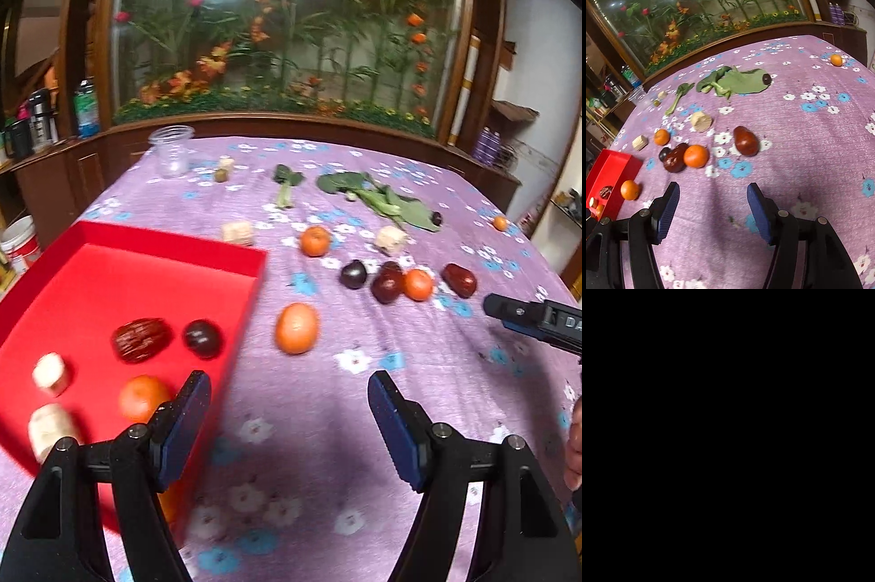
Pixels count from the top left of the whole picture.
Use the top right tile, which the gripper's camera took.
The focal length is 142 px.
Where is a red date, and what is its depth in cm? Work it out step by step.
Location: (745, 141)
Edge pixels: (737, 149), (753, 133)
Span in the image = sqrt((753 - 737)^2 + (149 - 133)^2) = 23 px
Real span ≈ 2.8 cm
Depth = focal length * real span / span in the image = 142 * 2.8 / 23 = 17.3 cm
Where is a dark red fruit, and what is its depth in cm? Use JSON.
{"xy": [674, 160], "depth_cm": 19.9}
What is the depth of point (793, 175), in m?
0.135
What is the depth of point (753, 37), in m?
0.874
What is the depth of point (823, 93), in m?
0.174
